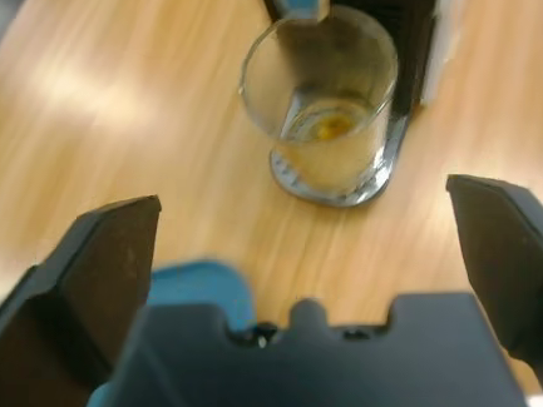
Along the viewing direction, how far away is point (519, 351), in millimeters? approx. 80 mm
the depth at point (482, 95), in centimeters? approx. 26.0 cm
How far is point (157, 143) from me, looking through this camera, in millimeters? approx. 317 mm
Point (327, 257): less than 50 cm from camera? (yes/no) yes
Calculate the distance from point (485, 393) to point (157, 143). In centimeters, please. approx. 30.8 cm
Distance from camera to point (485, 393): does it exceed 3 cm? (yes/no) yes
